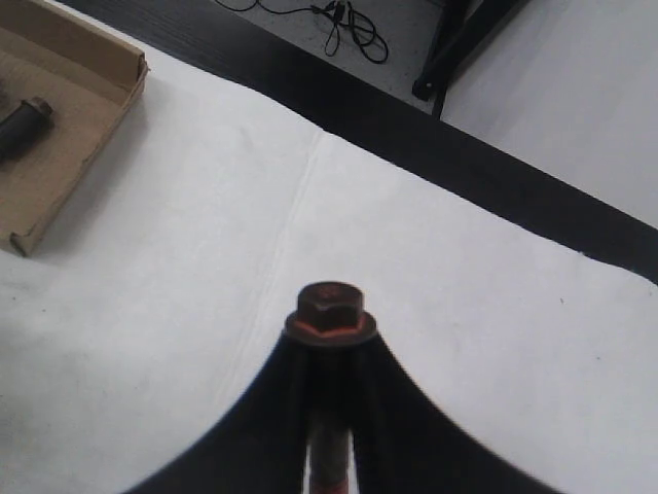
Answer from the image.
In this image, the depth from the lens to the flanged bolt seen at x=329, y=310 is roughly 4.3 inches.
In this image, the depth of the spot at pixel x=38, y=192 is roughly 13.0 inches.
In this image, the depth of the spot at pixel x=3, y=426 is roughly 11.0 inches.
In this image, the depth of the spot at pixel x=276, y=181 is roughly 15.5 inches.
